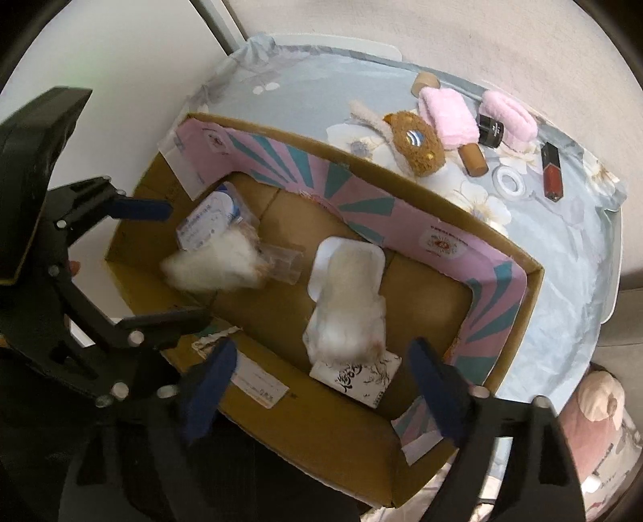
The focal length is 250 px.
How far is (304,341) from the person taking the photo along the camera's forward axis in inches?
8.61

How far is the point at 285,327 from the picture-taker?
229 mm

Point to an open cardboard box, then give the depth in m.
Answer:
(333, 434), 0.144 m

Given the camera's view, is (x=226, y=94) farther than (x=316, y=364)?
Yes

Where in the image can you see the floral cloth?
[542,249]

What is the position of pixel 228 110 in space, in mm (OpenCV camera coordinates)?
(-141, -242, 300)

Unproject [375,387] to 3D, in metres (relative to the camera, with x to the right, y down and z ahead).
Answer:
(0.048, 0.102, 0.194)

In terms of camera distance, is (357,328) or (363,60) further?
(363,60)

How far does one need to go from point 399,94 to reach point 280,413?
0.35 meters

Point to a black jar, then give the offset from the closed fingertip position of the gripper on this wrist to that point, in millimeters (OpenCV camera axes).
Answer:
(490, 129), offset (181, -188, 58)

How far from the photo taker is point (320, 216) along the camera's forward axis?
23.8 centimetres

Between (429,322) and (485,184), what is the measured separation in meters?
0.16

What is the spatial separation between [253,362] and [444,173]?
0.835 ft

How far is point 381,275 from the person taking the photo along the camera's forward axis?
21.1cm

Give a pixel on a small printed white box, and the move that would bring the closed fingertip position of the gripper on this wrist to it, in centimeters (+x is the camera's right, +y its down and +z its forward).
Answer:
(357, 380), offset (3.0, 5.8, 6.7)

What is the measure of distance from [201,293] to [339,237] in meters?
0.16

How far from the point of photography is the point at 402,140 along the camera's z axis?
0.649 feet

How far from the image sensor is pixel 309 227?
239 mm

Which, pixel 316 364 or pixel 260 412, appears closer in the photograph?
pixel 260 412

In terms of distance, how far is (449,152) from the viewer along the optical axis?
218mm

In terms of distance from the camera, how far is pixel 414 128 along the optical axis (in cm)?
19.1

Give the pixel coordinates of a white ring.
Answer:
(508, 181)

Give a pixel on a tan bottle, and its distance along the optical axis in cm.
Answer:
(474, 159), 19.7 cm
